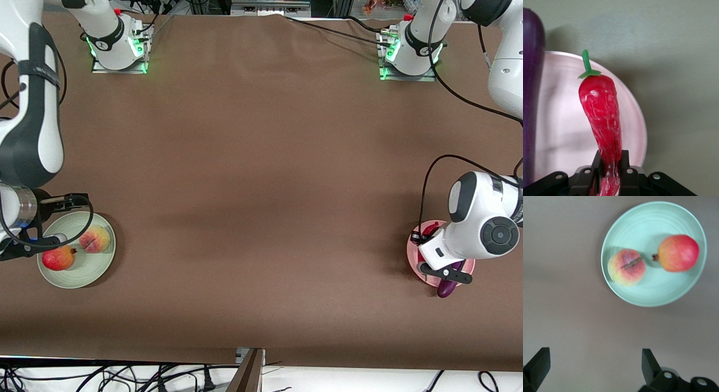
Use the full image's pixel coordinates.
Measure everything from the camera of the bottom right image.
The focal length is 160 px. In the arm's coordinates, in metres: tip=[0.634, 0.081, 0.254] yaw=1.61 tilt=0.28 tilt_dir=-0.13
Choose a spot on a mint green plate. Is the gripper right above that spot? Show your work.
Mint green plate: at (648, 225)
Spot straight below the gripper: (606, 284)
Error right in the image ≈ 0.090 m
Error up in the image ≈ 0.127 m
Image right, in the arm's axes = (cos(yaw), sin(yaw)) = (cos(1.61), sin(1.61)) = (-0.039, 0.999)
Image up, in the arm's axes = (-sin(yaw), cos(yaw)) = (-0.999, -0.039)
Move = error right × image right + error up × image up = 0.090 × (-0.039, 0.999) + 0.127 × (-0.999, -0.039) = (-0.130, 0.085) m
New position = tip + move = (0.634, 0.081) + (-0.130, 0.085) = (0.504, 0.166) m
Length of the move = √((-0.130)² + 0.085²) = 0.155 m
Lined up (within 0.02 m)? 0.155 ≥ 0.02, so no
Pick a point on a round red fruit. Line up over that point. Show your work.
Round red fruit: at (679, 253)
Spot straight below the gripper: (606, 284)
Error right in the image ≈ 0.137 m
Error up in the image ≈ 0.078 m
Image right, in the arm's axes = (cos(yaw), sin(yaw)) = (cos(1.61), sin(1.61)) = (-0.039, 0.999)
Image up, in the arm's axes = (-sin(yaw), cos(yaw)) = (-0.999, -0.039)
Move = error right × image right + error up × image up = 0.137 × (-0.039, 0.999) + 0.078 × (-0.999, -0.039) = (-0.083, 0.134) m
New position = tip + move = (0.634, 0.081) + (-0.083, 0.134) = (0.551, 0.215) m
Length of the move = √((-0.083)² + 0.134²) = 0.158 m
Lined up before the move (within 0.02 m)? 0.158 ≥ 0.02, so no
